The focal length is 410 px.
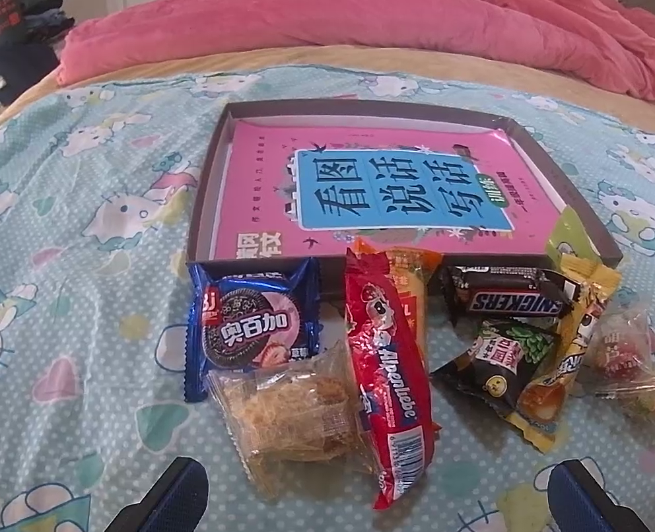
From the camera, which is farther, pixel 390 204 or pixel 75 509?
pixel 390 204

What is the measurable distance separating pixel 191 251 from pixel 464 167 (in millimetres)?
260

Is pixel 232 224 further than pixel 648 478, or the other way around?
pixel 232 224

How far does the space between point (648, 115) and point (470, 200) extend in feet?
2.558

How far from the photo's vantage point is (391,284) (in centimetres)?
17.9

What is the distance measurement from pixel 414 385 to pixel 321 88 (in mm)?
430

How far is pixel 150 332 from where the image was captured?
219 millimetres

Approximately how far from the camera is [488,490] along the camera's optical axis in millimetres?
170

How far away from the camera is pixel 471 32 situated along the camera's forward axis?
0.674 m

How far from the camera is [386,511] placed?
16.6cm

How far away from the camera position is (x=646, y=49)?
754 millimetres

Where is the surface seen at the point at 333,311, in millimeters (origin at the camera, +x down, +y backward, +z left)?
(27, -241, -3)

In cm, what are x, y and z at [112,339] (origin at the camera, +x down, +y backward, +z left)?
(3.7, -21.5, 12.8)

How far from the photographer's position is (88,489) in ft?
0.532

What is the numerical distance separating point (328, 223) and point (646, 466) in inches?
10.65

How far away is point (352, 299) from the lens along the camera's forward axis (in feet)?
0.567

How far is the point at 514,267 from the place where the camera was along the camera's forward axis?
0.220 metres

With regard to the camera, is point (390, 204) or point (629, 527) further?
point (390, 204)

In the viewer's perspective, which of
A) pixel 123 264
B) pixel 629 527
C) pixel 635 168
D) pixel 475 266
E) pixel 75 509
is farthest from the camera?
pixel 635 168

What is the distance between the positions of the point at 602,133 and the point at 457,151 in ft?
1.015

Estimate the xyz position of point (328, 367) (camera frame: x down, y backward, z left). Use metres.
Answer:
(0.046, -0.181, 0.000)

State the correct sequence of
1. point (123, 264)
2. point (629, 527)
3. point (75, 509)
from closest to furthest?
point (629, 527), point (75, 509), point (123, 264)

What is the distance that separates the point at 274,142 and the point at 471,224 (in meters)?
0.193
